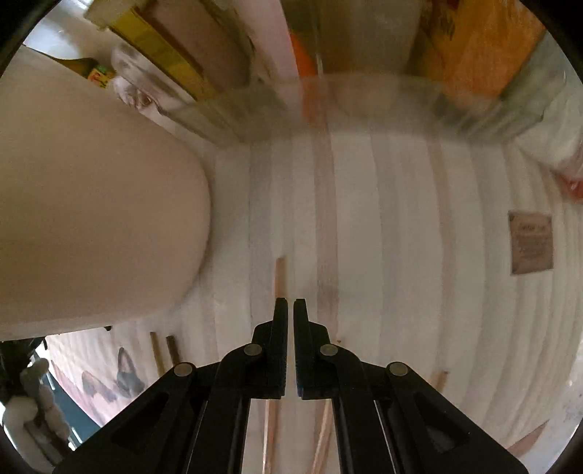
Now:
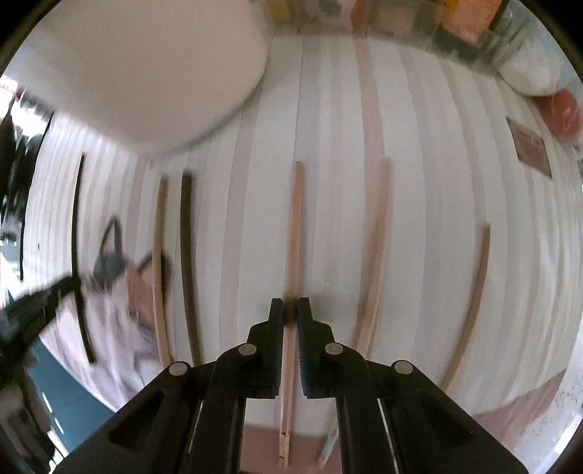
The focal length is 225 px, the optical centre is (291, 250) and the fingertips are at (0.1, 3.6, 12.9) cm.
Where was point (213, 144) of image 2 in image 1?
[184, 309]
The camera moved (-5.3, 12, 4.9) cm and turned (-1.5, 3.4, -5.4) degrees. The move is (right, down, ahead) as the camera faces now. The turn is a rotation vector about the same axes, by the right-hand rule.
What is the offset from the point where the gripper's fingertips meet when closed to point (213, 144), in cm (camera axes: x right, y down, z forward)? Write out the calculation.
Same point in image 1: (184, 309)
Lens distortion: too large to triangulate
Depth ≈ 13.4 cm
Right of the camera ≈ -5.3 cm
Down from the camera ≈ -7.2 cm
From the fingertips = (right, down, depth) − fingertips = (-5.3, -7.2, 13.4) − (0.1, 3.6, 12.9) = (-5.4, -10.8, 0.5) cm
Would closing now pinch that exact spot? no
